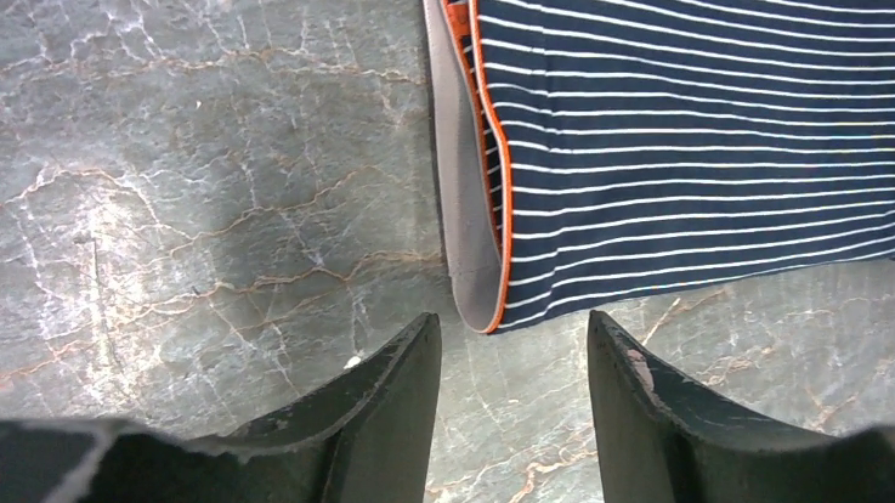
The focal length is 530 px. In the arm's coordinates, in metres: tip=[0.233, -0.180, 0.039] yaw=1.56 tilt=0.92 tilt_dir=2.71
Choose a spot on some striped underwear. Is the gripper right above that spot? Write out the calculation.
Striped underwear: at (698, 120)
Spot straight below the gripper: (500, 320)
Gap right in the picture ≈ 0.090 m
Gap up in the picture ≈ 0.067 m
Picture right, in the arm's axes = (cos(yaw), sin(yaw)) = (cos(1.56), sin(1.56)) = (0.011, 1.000)
Picture up, in the arm's axes = (-sin(yaw), cos(yaw)) = (-1.000, 0.011)
Move = gap right × picture right + gap up × picture up = 0.090 × (0.011, 1.000) + 0.067 × (-1.000, 0.011) = (-0.066, 0.091) m
New position = tip + move = (0.233, -0.180) + (-0.066, 0.091) = (0.167, -0.089) m
Distance to move = √((-0.066)² + 0.091²) = 0.112 m
Lined up (within 0.02 m)? 0.112 ≥ 0.02, so no
